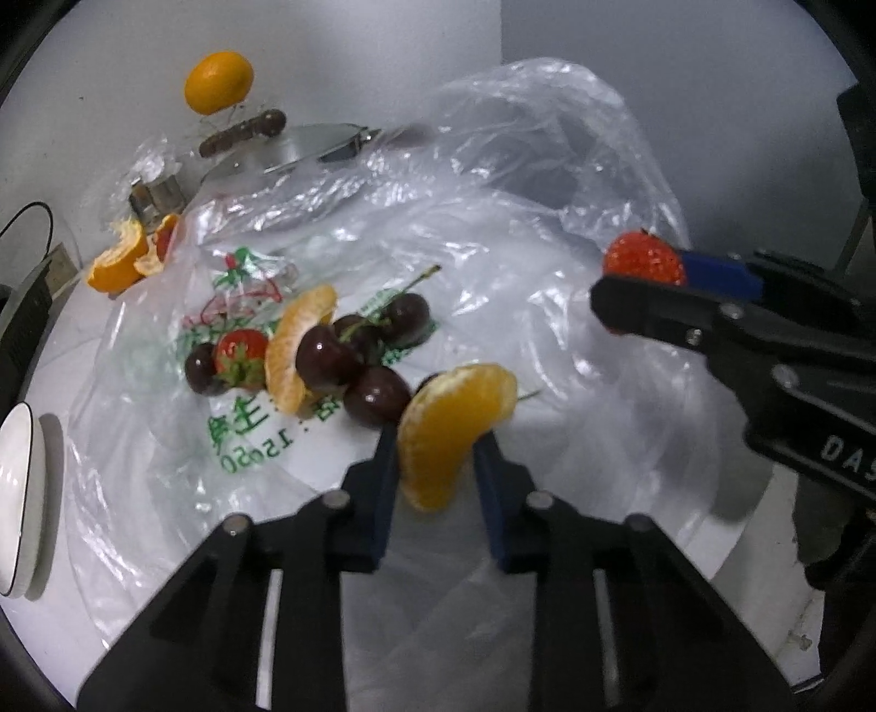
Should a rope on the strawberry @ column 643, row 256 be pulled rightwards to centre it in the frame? no
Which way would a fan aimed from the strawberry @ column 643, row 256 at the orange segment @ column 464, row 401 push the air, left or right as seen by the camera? left
